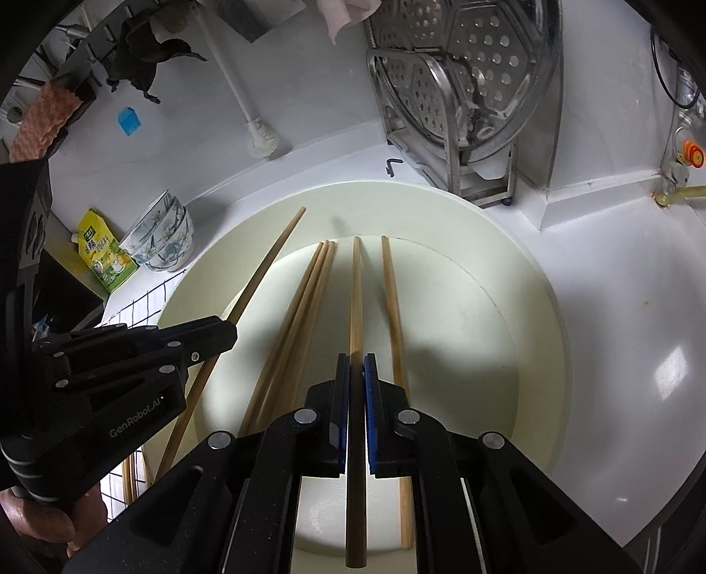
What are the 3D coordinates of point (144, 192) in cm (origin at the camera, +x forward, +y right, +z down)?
(34.5, -37.2, -19.2)

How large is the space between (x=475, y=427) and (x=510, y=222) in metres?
0.205

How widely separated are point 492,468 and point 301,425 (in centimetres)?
5.5

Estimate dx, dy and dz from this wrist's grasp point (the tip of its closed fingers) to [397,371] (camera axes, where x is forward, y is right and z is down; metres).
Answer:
(0.040, 0.027, 0.009)

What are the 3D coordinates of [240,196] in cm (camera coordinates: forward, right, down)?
(40.6, -19.3, -17.7)

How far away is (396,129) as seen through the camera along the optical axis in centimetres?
35.9

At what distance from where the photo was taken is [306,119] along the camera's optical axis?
337 mm

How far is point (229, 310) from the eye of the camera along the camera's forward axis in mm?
243

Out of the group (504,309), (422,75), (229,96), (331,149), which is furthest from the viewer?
(331,149)

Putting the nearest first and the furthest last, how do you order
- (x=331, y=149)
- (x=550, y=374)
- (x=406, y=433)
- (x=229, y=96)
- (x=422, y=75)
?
(x=406, y=433) → (x=550, y=374) → (x=422, y=75) → (x=229, y=96) → (x=331, y=149)

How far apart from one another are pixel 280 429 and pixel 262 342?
0.512 ft

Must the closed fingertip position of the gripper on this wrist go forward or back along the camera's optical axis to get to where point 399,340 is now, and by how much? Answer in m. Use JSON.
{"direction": "forward", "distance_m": 0.050}

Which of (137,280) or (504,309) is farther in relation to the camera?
(137,280)

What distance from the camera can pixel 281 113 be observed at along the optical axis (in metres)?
0.320

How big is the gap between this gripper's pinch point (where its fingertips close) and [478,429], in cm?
8.5

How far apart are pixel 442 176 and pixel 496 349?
193 mm

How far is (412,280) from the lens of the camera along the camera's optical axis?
0.207 m

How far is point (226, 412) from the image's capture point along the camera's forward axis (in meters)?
0.189

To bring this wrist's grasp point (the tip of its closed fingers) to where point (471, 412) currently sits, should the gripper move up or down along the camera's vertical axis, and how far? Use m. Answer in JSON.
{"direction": "down", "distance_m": 0.032}

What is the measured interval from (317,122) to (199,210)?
0.250 m

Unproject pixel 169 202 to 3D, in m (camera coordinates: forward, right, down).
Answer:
(0.299, -0.262, -0.139)

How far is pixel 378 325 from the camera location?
0.641 feet

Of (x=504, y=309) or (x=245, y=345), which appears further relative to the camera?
(x=245, y=345)

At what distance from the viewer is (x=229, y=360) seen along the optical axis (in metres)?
0.215

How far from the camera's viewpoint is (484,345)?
16.6 cm

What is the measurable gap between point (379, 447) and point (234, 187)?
44.6 centimetres

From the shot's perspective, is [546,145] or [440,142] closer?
[546,145]
